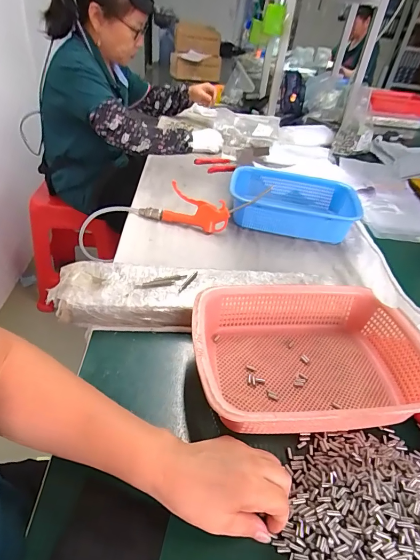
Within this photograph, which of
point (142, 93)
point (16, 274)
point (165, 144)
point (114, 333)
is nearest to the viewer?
point (114, 333)

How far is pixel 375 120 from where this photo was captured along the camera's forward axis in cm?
167.5

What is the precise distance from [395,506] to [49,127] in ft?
4.154

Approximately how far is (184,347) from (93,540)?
25.9 cm

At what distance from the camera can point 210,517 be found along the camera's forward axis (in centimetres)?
28.0

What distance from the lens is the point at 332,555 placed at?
0.293 m

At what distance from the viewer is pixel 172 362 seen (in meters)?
0.474

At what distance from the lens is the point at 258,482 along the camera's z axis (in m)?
0.285

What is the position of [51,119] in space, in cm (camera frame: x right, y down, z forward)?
(-47.6, -47.2, 113.0)

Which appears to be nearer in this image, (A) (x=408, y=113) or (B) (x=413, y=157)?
(B) (x=413, y=157)

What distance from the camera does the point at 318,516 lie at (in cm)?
31.8

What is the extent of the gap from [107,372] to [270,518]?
26.2cm

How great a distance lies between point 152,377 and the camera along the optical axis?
1.472ft

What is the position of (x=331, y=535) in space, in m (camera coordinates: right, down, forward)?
(0.113, 0.239, 0.304)

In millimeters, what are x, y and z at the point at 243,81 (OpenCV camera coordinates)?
(142, -845, 1657)

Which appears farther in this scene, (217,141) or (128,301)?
(217,141)

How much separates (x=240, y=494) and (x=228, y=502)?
12mm

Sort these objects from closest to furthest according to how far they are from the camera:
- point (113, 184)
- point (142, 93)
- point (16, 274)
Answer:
point (113, 184) → point (142, 93) → point (16, 274)

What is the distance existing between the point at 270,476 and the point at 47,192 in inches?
53.80

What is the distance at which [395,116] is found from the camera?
5.662 ft

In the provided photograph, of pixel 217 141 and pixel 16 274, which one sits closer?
pixel 217 141

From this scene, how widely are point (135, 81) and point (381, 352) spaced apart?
1262 millimetres

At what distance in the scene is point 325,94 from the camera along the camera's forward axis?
5.228 feet
